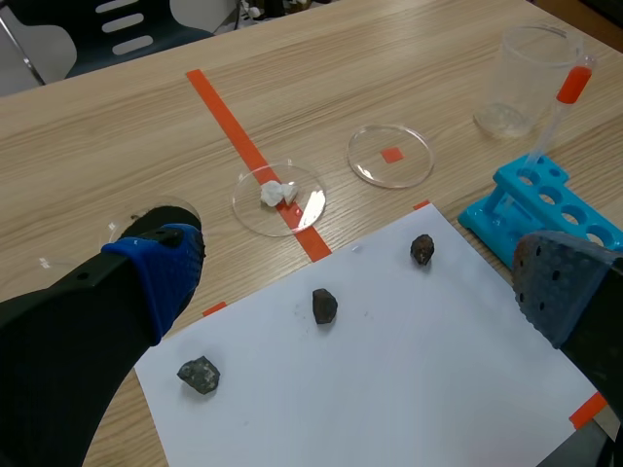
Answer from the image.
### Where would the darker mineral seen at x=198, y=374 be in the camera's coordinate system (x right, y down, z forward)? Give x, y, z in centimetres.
(-8.0, 9.1, 26.0)

